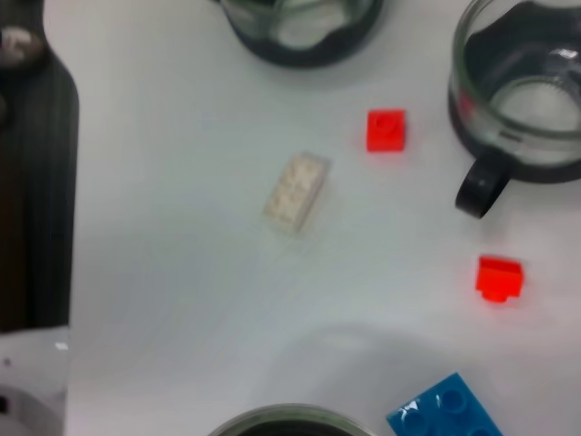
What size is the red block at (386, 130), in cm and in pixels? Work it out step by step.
Actual size ~ 1.8 cm
Edges: (386, 110), (386, 150)
Size in the image = 150 - 110 = 40 px
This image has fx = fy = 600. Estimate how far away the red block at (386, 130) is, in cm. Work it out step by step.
Depth = focal length * actual size / size in the image = 600 * 1.8 / 40 = 27.0 cm
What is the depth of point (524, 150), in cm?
22.4
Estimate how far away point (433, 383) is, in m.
0.238
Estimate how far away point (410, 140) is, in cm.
27.7
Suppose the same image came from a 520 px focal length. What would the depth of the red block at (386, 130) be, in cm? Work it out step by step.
Depth = focal length * actual size / size in the image = 520 * 1.8 / 40 = 23.4 cm
